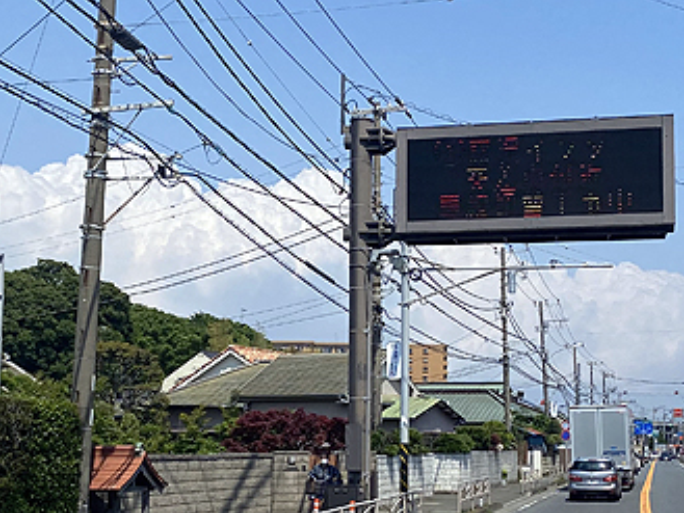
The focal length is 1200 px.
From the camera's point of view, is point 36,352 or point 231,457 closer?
point 231,457

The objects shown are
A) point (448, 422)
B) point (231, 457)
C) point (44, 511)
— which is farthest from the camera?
point (448, 422)

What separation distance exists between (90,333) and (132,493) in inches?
126

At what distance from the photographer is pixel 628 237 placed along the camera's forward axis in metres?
18.7

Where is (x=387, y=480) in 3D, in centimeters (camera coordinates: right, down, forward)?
(152, 747, 3929)

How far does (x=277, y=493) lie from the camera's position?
93.1 feet

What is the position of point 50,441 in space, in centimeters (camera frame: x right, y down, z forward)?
(-426, 272, 1740)

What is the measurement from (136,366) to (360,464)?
1323 inches

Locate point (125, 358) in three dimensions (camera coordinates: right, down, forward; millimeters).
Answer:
(-9701, 4613, 53665)

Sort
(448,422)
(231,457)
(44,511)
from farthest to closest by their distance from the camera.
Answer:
(448,422) > (231,457) > (44,511)

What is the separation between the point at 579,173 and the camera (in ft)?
59.5

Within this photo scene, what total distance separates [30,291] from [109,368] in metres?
19.6

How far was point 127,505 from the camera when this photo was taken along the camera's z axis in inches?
788

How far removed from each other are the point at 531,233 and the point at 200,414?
30.4 m

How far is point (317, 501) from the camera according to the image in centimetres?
2026

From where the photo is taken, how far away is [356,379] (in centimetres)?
2176

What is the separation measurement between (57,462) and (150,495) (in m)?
3.45

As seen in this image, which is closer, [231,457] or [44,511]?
[44,511]

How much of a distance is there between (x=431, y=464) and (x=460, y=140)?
31.4 metres

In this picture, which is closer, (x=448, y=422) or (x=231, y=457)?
(x=231, y=457)

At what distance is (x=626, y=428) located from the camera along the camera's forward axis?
168 feet

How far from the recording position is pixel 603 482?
42836mm

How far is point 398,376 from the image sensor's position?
1452 inches
